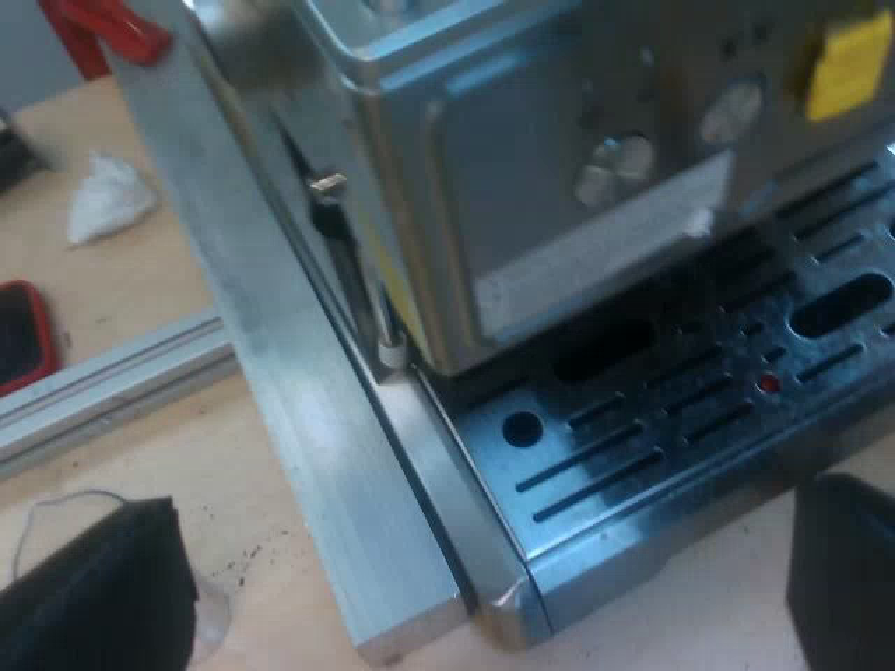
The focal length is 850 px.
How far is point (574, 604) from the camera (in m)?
0.38
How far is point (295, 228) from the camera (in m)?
0.46
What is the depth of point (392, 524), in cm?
38.0
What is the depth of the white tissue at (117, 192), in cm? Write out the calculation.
Real size ≈ 4.8 cm
Opposite edges: (101, 236), (129, 164)
Size in pixels = sqrt((129 - 101)^2 + (236 - 164)^2) = 77 px
Depth = focal length * real size / size in pixels = 850 * 4.8 / 77 = 53.0 cm
